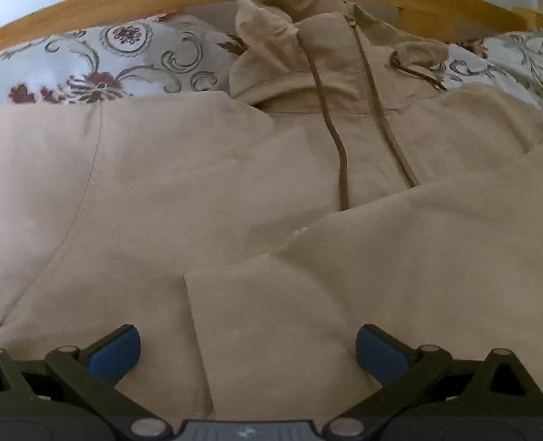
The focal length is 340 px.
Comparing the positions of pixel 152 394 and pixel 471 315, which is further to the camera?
pixel 471 315

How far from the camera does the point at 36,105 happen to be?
0.761ft

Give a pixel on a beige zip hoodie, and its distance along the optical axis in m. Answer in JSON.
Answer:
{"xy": [163, 188], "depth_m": 0.211}

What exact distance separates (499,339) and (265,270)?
12.1cm

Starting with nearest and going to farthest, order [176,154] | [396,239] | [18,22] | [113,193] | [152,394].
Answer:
[152,394]
[396,239]
[113,193]
[176,154]
[18,22]

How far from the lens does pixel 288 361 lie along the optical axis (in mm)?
130

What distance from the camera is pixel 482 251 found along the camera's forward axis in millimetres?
170

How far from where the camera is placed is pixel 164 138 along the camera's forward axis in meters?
0.244

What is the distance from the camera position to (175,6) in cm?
40.5

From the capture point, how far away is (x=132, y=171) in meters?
0.217

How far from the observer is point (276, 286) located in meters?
0.150

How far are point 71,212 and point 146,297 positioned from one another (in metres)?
0.081

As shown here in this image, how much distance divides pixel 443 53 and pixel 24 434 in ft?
1.465

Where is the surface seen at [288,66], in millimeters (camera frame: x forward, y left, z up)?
(284, -17, 138)

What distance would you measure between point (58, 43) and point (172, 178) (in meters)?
0.260

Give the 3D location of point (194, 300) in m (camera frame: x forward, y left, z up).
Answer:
(0.147, 0.034, -0.035)

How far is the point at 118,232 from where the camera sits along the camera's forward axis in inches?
6.94

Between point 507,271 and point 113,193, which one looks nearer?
point 507,271
